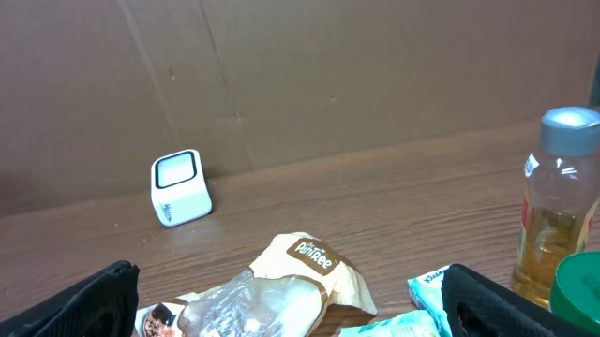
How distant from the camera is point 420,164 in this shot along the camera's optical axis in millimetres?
521

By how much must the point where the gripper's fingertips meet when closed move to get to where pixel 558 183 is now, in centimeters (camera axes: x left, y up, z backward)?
(-18.4, 2.3, -11.7)

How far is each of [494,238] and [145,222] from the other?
541 mm

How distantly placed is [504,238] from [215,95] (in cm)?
51.8

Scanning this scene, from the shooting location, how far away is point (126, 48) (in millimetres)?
563

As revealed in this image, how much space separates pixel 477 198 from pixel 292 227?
0.836ft

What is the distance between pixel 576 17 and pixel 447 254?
48.5 cm

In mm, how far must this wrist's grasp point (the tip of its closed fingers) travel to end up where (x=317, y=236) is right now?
320

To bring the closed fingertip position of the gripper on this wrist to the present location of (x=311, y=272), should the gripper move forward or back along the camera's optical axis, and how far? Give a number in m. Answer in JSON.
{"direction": "forward", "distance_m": 0.209}

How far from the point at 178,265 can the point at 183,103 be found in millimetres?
329

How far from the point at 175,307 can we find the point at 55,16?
0.57 metres

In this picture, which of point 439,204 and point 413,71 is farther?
point 413,71

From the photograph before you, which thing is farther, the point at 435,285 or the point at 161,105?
the point at 161,105

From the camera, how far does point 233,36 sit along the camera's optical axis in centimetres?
54.5

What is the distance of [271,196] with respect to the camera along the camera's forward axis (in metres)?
0.54

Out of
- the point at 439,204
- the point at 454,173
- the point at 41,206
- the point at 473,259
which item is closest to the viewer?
the point at 473,259

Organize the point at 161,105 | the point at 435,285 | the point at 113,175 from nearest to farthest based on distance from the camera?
the point at 435,285
the point at 161,105
the point at 113,175

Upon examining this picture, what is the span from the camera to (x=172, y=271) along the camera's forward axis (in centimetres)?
40.9

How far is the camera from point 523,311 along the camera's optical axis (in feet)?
0.21

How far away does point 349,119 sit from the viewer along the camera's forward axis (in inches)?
23.71

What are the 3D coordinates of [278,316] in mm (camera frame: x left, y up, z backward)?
(17, -135, -274)

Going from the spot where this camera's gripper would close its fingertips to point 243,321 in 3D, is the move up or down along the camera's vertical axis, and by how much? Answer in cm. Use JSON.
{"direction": "down", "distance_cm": 10.5}

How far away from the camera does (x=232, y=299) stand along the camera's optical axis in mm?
292

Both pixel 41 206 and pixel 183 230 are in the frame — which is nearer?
pixel 183 230

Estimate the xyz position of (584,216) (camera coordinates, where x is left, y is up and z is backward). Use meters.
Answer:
(-0.201, -0.035, -0.211)

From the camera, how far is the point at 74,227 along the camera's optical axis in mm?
600

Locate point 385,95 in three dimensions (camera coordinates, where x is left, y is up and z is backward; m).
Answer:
(-0.168, 0.137, -0.577)
